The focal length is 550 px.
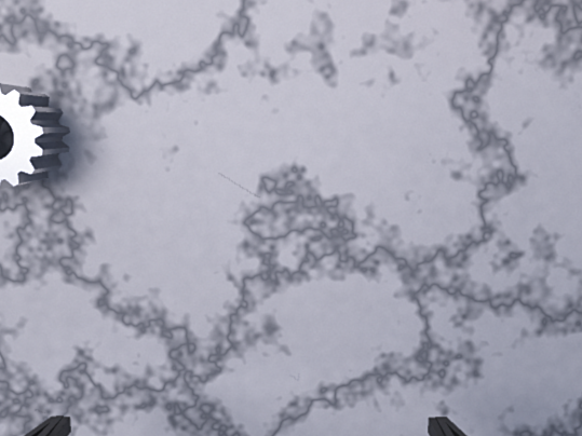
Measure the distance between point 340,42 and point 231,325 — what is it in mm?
101

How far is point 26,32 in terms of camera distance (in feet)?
0.58

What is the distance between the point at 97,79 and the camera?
0.18 m

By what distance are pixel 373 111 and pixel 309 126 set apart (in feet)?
0.07

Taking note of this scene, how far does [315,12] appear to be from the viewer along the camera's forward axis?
176mm

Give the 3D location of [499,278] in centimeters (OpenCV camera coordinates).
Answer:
(7.2, 2.1, 19.0)

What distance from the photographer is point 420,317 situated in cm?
19.2

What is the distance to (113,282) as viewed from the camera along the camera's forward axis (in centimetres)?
19.1

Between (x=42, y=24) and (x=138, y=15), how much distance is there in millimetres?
31

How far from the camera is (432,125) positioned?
0.18 m

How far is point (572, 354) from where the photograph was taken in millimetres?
194

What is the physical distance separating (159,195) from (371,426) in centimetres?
11.1

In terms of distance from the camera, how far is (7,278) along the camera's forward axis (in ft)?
0.63

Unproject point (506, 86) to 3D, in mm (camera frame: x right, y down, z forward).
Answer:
(70, -42, 179)

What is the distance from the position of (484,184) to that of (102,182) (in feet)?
0.42

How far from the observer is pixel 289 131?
18.2 centimetres

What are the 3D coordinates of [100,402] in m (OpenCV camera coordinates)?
(-0.068, 0.066, 0.198)
